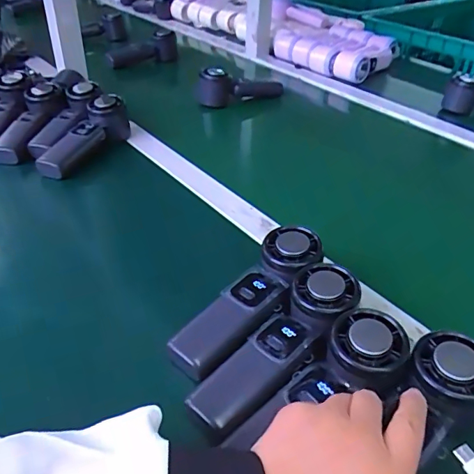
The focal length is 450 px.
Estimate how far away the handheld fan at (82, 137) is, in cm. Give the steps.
Edge pixels: (35, 165), (126, 109)
True size ≈ 14.8 cm
Size in pixels = √((126 - 35)² + (165 - 109)²) = 107 px
Depth = focal length × true size / size in pixels = 450 × 14.8 / 107 = 62.2 cm
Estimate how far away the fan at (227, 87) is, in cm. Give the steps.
Edge pixels: (196, 87), (283, 87)
True size ≈ 16.0 cm
Size in pixels = 283 - 196 = 87 px
Depth = focal length × true size / size in pixels = 450 × 16.0 / 87 = 82.8 cm
